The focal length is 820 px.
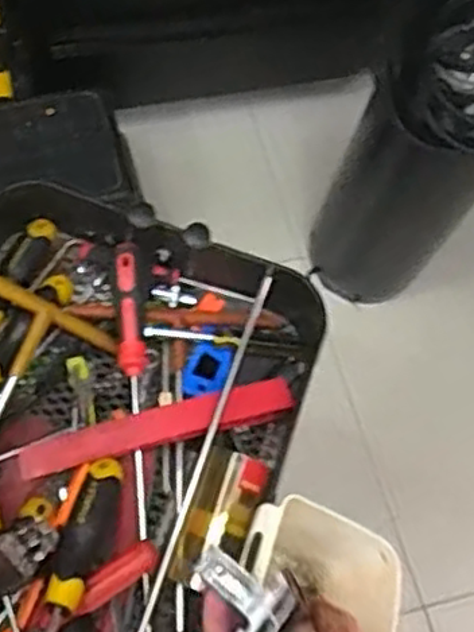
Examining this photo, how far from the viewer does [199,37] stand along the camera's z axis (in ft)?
4.56

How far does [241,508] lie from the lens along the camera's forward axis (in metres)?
0.63

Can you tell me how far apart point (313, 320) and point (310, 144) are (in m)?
0.88

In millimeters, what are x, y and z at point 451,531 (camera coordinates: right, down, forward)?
(342, 339, 1441)

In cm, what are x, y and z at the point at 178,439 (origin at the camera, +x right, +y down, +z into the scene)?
(-4.8, 9.7, 68.2)

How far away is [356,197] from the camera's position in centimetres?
131.1

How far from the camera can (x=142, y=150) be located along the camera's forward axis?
1.56m

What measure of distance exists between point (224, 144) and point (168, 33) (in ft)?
0.87

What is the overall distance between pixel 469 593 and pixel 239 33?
0.98m

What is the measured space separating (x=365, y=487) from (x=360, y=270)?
1.205 ft

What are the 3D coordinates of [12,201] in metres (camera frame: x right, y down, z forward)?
(-0.191, -0.097, 0.679)

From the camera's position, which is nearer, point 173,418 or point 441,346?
point 173,418

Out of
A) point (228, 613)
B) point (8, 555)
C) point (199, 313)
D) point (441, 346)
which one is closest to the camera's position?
point (228, 613)

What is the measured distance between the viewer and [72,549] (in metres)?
0.61

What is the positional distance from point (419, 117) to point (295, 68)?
0.53 m

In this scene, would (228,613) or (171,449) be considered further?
(171,449)

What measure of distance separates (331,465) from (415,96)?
2.279 feet

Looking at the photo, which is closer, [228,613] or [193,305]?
[228,613]

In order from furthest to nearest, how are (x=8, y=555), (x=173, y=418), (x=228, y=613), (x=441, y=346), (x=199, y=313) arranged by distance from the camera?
(x=441, y=346)
(x=199, y=313)
(x=173, y=418)
(x=8, y=555)
(x=228, y=613)

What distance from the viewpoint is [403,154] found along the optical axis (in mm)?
1170

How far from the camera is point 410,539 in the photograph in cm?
144.5

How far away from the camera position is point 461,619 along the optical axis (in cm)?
138.5

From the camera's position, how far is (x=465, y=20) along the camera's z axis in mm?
1016
